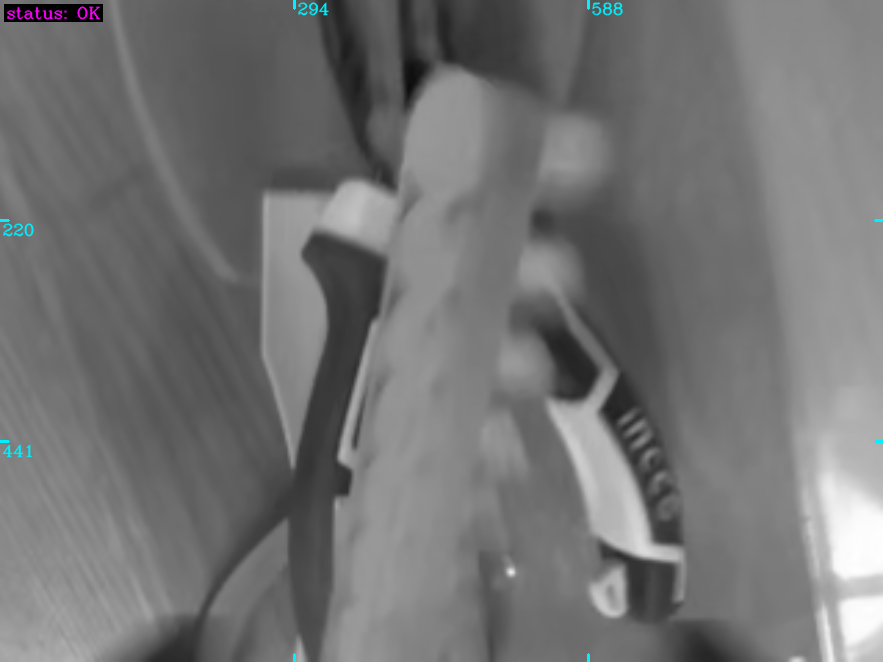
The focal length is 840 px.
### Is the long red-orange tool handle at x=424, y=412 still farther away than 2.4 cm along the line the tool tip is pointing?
Yep.

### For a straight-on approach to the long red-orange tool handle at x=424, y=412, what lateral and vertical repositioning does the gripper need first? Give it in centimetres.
0.1 cm left and 0.6 cm up.

